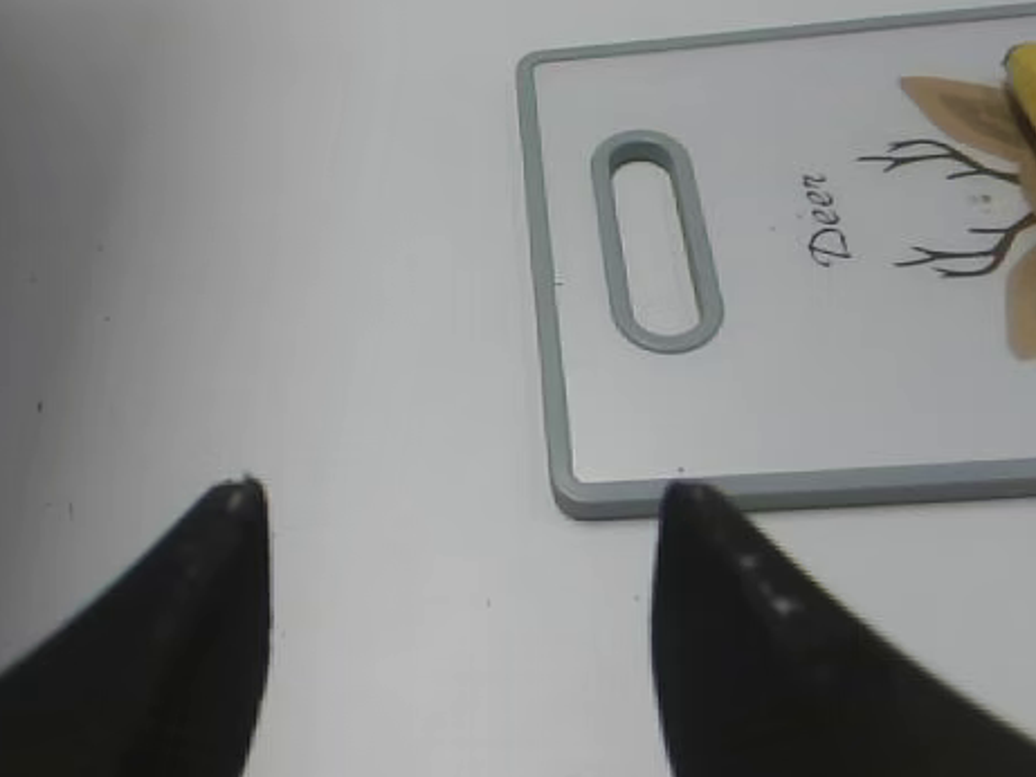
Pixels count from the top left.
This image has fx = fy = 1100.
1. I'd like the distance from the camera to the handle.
around 45.1 centimeters
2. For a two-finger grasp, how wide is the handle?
around 4.0 centimeters
